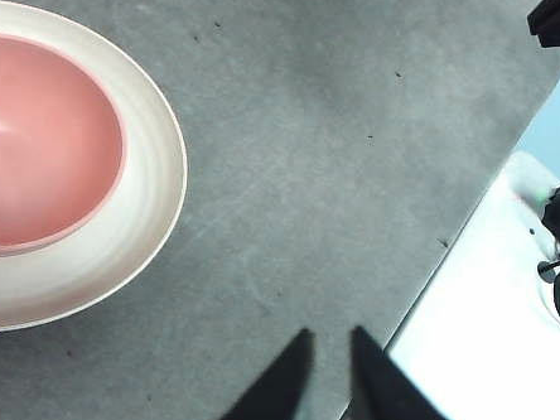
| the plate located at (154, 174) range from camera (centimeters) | 30.2 |
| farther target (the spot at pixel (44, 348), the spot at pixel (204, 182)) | spot at pixel (204, 182) |
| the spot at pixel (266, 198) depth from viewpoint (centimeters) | 40.8 |
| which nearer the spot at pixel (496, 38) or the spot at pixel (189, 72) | spot at pixel (189, 72) |
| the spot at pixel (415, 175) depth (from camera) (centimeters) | 47.0 |
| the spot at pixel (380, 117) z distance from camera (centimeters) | 48.2 |
